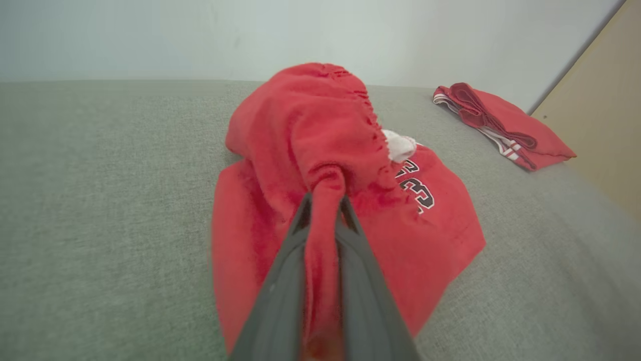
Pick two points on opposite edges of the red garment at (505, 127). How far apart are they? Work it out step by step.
Actual size: about 19.9 cm
Opposite edges: (441, 86), (558, 162)
Apparent size = sqrt((558 - 441)^2 + (162 - 86)^2) = 140 px
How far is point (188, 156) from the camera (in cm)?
16.6
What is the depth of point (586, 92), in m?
0.860
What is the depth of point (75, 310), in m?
0.095
